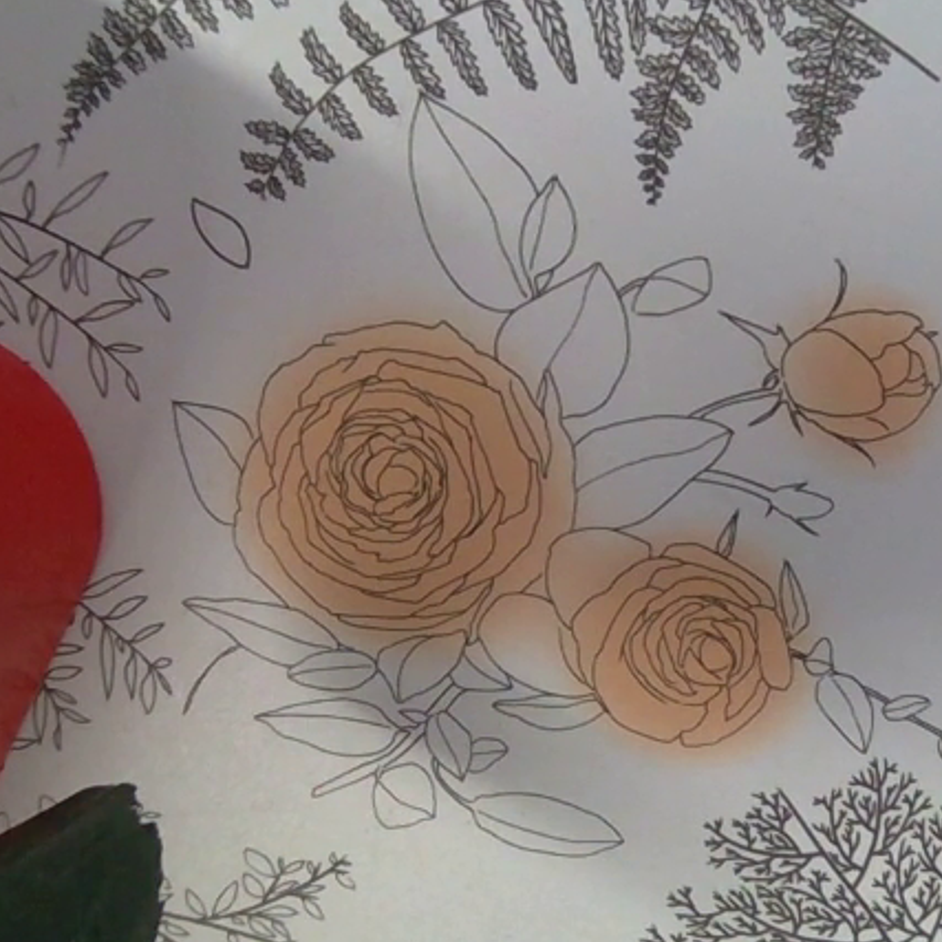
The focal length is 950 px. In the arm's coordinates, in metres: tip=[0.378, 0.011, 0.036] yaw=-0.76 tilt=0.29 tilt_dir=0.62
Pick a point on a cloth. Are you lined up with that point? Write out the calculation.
Cloth: at (579, 876)
Spot straight below the gripper: (600, 725)
Error right in the image ~ -0.003 m
Error up in the image ~ -0.021 m
Image right, in the arm's axes = (cos(yaw), sin(yaw)) = (cos(-0.76), sin(-0.76)) = (0.725, -0.689)
Image up, in the arm's axes = (-sin(yaw), cos(yaw)) = (0.689, 0.725)
Move = error right * image right + error up * image up = -0.003 * (0.725, -0.689) + (-0.021) * (0.689, 0.725) = (-0.017, -0.013) m
Goal = tip + move = (0.378, 0.011) + (-0.017, -0.013) = (0.361, -0.002) m
Distance to move = sqrt((-0.017)**2 + (-0.013)**2) = 0.021 m
Lined up (within 0.02 m)? 0.021 >= 0.02, so no
